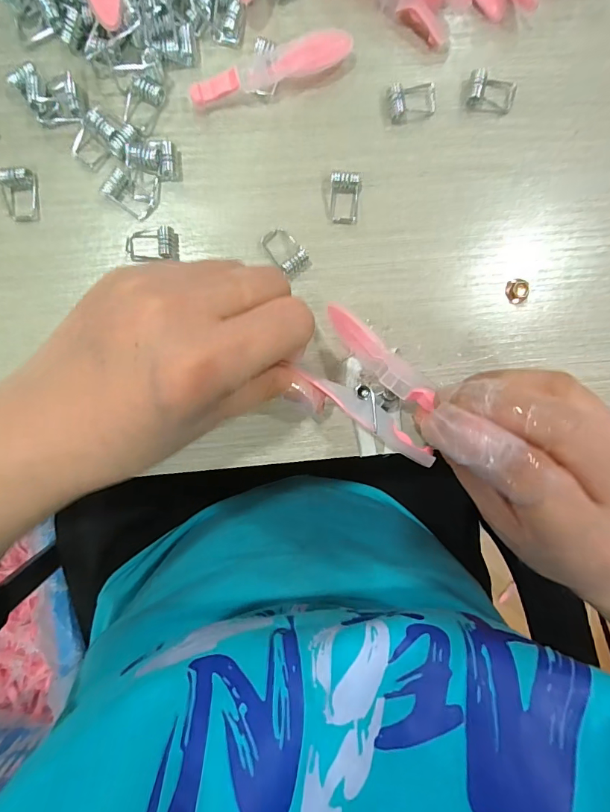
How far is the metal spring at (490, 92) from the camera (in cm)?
20.1
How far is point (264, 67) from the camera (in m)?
0.191
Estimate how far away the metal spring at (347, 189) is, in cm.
20.0
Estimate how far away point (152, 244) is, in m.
0.195
